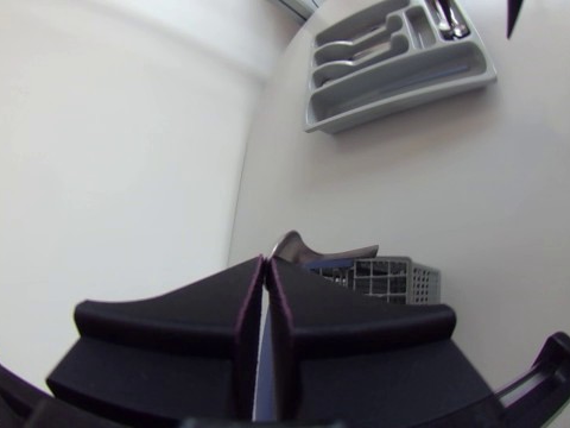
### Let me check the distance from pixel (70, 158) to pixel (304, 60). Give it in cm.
roughly 64.7 centimetres

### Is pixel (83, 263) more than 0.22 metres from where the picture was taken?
yes

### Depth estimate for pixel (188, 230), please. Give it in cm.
roughly 63.6 centimetres

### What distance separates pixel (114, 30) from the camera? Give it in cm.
roughly 50.6 centimetres

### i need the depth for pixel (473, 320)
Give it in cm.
roughly 24.7 centimetres

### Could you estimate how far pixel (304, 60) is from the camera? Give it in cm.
roughly 65.4 centimetres

